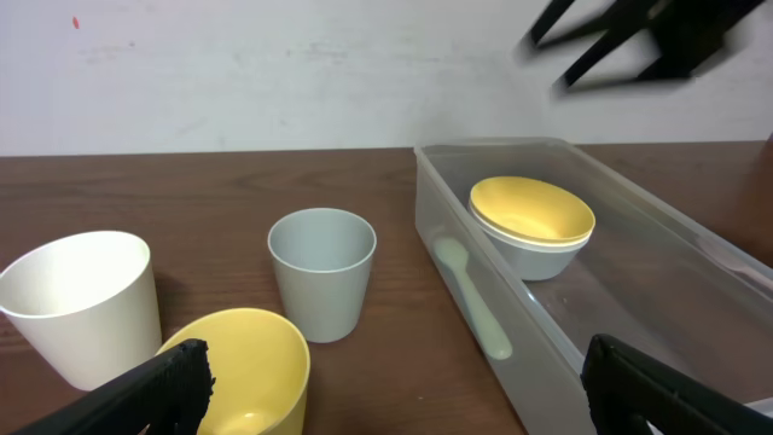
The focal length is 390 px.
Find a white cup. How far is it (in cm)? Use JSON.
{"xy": [105, 322], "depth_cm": 22.5}
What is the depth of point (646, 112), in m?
0.702
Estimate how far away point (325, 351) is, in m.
0.302
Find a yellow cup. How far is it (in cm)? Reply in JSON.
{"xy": [259, 358], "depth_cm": 23.2}
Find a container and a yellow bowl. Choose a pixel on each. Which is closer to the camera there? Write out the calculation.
Container: pixel (658, 285), depth ≈ 33.3 cm
Yellow bowl: pixel (527, 207), depth ≈ 41.9 cm
Depths: 33.3 < 41.9
Answer: container
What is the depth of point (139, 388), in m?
0.070
